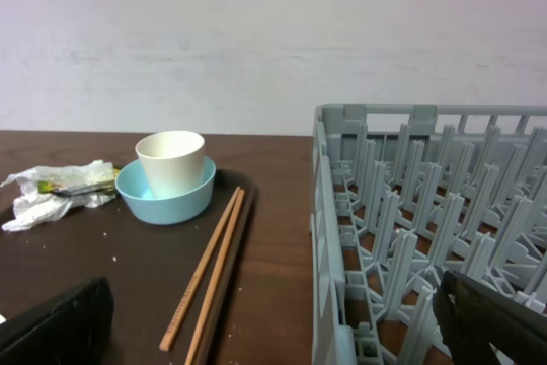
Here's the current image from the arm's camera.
Prompt: What is the depth gap between the gripper fingertips and the bowl at (x=157, y=211), along the approach direction only?
Response: To be level with the bowl at (x=157, y=211), the gripper must still advance 24.6 centimetres.

Prompt: what sideways move puts the gripper in line with the bowl at (x=157, y=211)?
Response: Seen from the wrist camera, the bowl at (x=157, y=211) is offset from the fingertips by 12.5 centimetres to the left.

